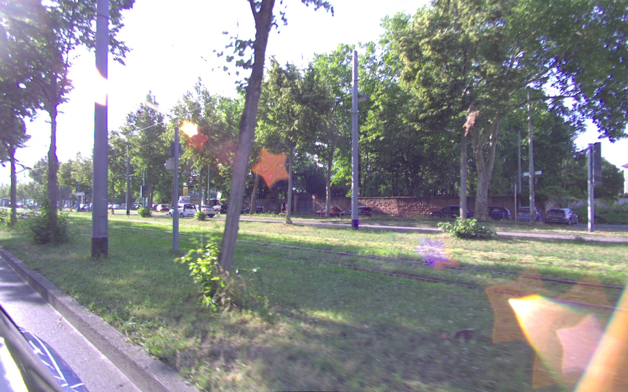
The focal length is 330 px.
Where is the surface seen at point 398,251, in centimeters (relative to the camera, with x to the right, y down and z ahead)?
(245, 150, 895)

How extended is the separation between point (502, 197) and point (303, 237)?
2838 centimetres

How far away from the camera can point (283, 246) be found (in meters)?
10.7

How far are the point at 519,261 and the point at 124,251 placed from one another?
34.7ft

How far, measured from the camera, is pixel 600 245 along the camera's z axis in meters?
10.2

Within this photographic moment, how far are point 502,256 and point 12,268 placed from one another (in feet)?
37.7

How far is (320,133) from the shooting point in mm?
18478

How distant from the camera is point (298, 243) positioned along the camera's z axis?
11.2 m

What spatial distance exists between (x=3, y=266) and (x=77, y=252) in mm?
1716

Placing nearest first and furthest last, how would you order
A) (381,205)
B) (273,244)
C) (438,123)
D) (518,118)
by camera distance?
(273,244) → (438,123) → (518,118) → (381,205)

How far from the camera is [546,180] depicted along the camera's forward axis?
157 feet

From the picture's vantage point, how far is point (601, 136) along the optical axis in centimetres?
2198

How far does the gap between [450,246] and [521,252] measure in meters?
1.99

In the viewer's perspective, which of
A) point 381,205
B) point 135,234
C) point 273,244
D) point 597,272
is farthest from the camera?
point 381,205

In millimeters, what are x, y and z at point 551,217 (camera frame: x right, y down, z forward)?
(20444, 1868, 27459)

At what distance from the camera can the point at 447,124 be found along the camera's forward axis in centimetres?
1286

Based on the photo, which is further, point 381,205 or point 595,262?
point 381,205

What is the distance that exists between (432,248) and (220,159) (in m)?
17.8

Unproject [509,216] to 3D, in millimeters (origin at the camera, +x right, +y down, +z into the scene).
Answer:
(15482, 1587, 25169)

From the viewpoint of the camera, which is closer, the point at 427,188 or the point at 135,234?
the point at 135,234

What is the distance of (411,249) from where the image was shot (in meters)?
9.75

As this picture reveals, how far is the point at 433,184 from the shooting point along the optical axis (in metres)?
45.5

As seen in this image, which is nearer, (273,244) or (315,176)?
(273,244)
